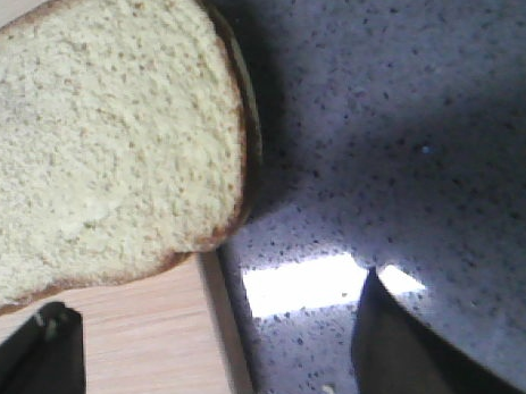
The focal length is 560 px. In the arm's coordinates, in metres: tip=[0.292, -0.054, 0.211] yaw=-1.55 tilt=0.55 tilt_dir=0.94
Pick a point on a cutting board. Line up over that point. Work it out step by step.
Cutting board: at (165, 360)
Where the gripper would land: (337, 260)
Error right in the picture ~ -0.067 m
Error up in the picture ~ -0.043 m
Picture right, in the arm's axes = (cos(yaw), sin(yaw)) = (cos(-1.55), sin(-1.55)) = (0.021, -1.000)
Picture up, in the arm's axes = (-sin(yaw), cos(yaw)) = (1.000, 0.021)
Move = error right * picture right + error up * picture up = -0.067 * (0.021, -1.000) + (-0.043) * (1.000, 0.021) = (-0.044, 0.066) m
Target = tip + move = (0.292, -0.054) + (-0.044, 0.066) = (0.248, 0.012) m
Length of the move = sqrt((-0.044)**2 + 0.066**2) = 0.079 m
Lined up to begin with (within 0.02 m)? 0.079 >= 0.02, so no
